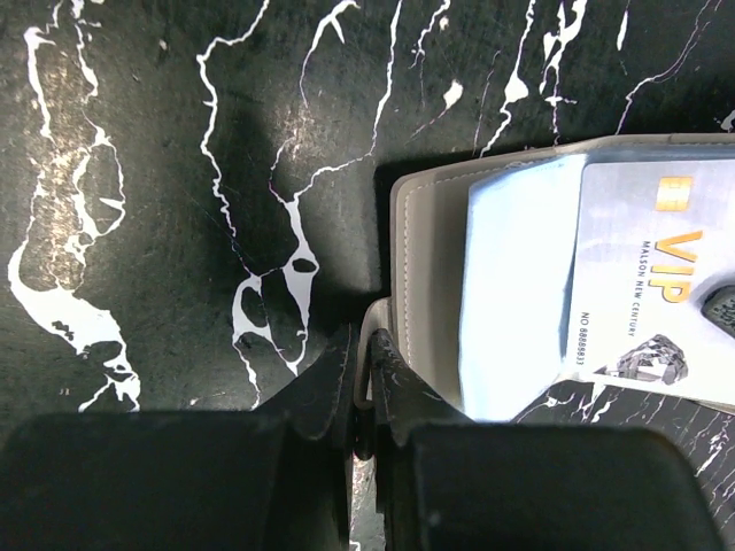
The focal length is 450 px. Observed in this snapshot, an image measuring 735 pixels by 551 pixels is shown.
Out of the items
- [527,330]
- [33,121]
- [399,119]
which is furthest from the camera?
[527,330]

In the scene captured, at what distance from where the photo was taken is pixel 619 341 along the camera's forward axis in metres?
0.162

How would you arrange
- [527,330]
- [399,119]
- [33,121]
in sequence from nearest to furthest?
[33,121]
[399,119]
[527,330]

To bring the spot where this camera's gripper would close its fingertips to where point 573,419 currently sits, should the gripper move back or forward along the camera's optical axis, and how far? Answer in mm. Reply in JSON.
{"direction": "forward", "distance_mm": 69}

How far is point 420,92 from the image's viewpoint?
0.407 ft

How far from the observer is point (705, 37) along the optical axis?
147mm

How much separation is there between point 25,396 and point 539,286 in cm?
16.0

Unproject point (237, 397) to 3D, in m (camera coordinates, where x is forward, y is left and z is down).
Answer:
(0.148, 0.044, 0.039)

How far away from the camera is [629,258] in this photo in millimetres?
149

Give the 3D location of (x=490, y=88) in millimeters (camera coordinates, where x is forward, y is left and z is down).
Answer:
(130, -36, -56)

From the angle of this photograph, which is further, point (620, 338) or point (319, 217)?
point (620, 338)

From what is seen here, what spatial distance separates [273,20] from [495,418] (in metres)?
0.146

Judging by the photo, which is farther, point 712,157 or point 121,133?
point 712,157

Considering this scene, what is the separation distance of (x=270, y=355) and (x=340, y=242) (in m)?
0.043

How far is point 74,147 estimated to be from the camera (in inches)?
4.06

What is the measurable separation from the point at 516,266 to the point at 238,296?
0.285ft

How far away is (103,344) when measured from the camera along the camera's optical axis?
0.412 feet

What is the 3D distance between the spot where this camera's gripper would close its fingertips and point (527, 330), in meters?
0.058

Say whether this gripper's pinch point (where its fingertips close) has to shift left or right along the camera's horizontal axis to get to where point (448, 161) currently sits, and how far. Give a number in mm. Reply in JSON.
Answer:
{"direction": "right", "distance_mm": 26}

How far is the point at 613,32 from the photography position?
5.34 inches

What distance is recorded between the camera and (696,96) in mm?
157

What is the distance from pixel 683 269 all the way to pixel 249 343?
0.143m

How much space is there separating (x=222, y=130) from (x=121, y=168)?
0.026 m

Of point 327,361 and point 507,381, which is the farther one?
point 507,381

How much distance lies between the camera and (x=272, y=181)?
4.78 inches

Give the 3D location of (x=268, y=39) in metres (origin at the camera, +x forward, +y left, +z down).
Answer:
(0.107, 0.024, -0.058)

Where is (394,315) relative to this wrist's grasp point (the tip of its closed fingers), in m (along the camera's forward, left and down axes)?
(0.001, -0.010, -0.007)
